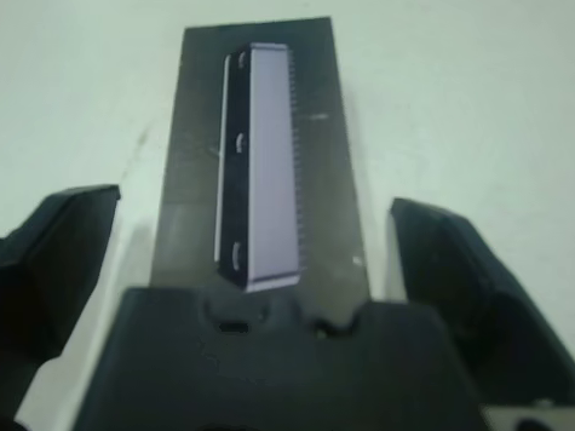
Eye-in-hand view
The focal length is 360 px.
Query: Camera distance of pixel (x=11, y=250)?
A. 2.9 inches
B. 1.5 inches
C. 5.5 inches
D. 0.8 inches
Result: A.
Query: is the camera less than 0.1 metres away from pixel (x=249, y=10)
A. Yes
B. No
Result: B.
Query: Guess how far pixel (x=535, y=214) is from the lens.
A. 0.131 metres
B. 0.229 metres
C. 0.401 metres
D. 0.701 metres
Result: A.
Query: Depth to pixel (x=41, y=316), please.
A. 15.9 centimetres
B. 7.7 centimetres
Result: B.
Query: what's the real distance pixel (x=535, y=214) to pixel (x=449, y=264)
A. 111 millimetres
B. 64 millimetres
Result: B.
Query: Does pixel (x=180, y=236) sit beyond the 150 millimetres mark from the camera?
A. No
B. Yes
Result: A.
